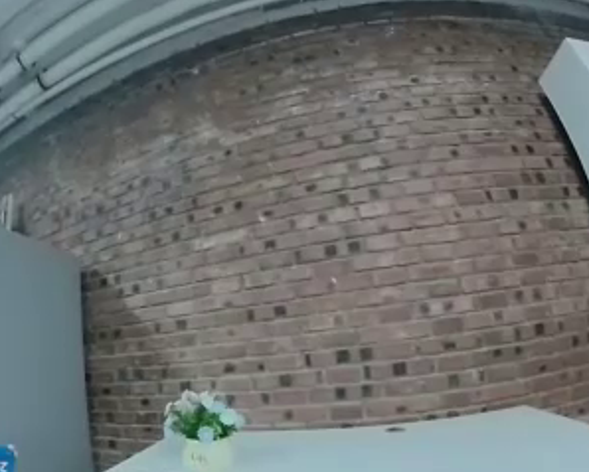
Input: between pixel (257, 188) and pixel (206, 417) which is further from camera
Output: Pixel (257, 188)
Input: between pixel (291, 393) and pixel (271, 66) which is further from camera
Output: Pixel (271, 66)
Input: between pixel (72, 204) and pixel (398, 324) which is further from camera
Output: Pixel (72, 204)
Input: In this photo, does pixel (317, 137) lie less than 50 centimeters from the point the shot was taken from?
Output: No
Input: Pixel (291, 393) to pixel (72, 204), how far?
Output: 126.1 centimeters
